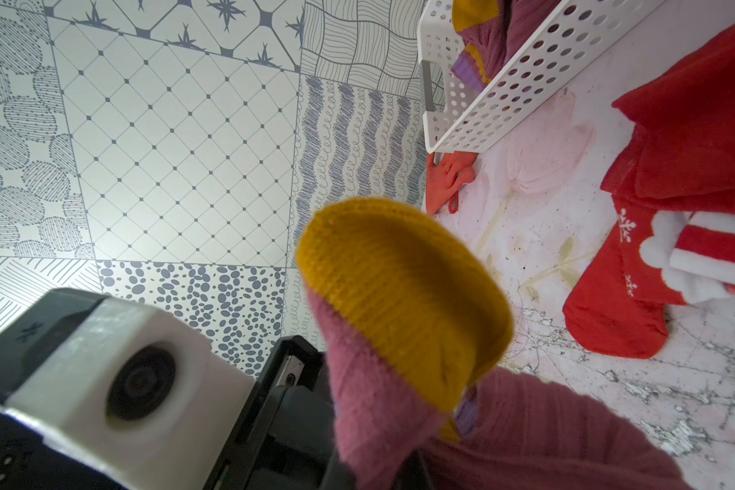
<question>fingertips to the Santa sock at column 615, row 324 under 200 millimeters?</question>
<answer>nope</answer>
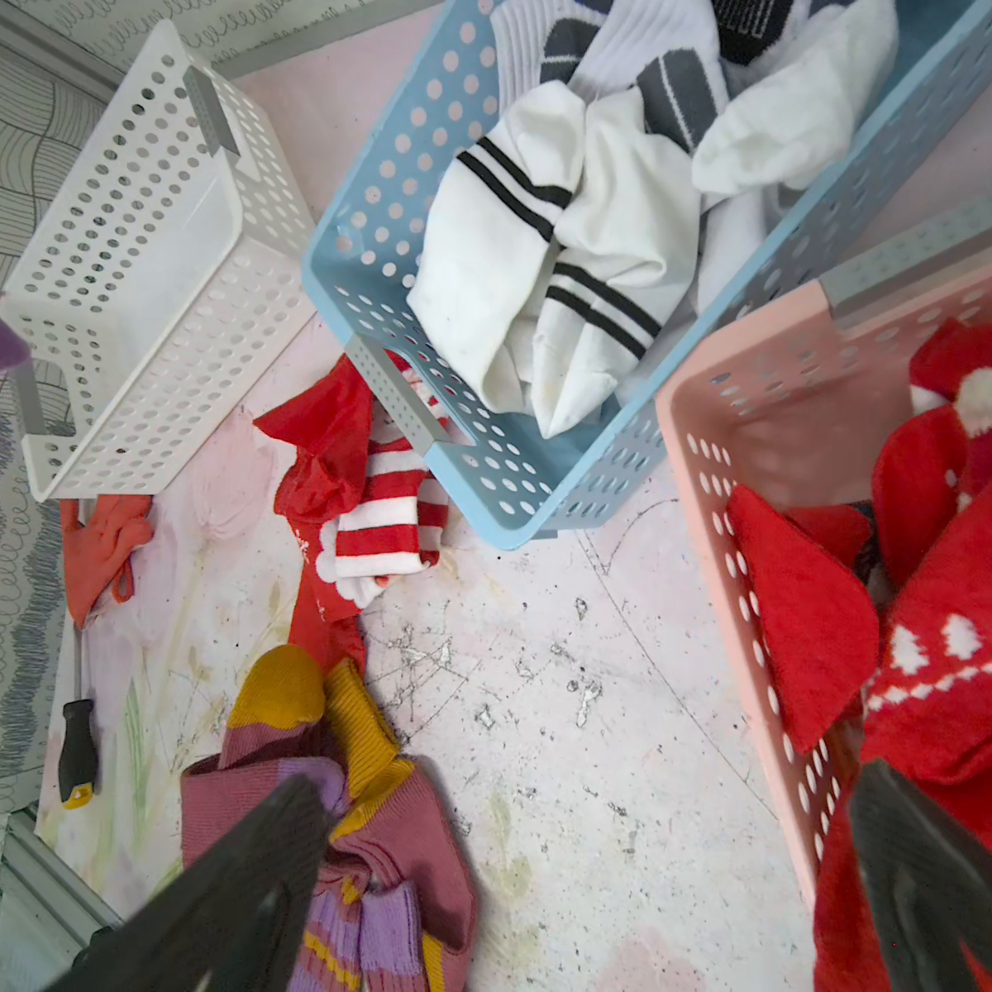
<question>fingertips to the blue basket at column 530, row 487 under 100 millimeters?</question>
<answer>nope</answer>
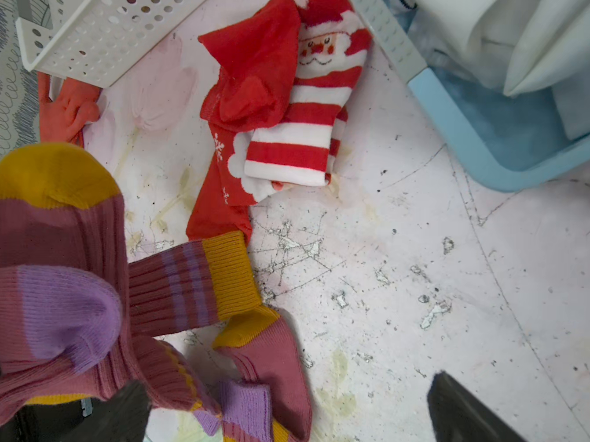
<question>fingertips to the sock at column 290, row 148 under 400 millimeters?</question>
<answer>yep</answer>
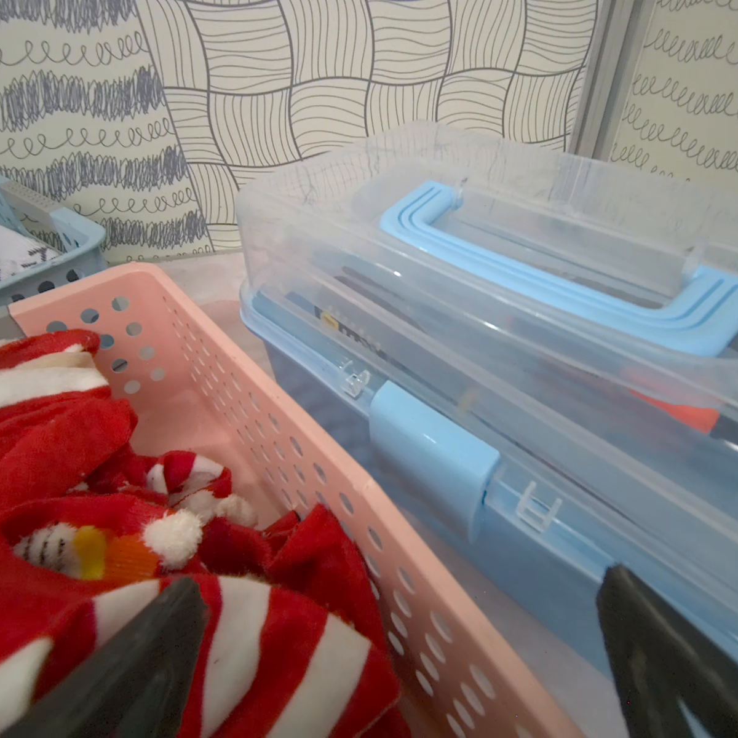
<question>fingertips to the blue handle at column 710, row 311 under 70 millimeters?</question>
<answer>nope</answer>
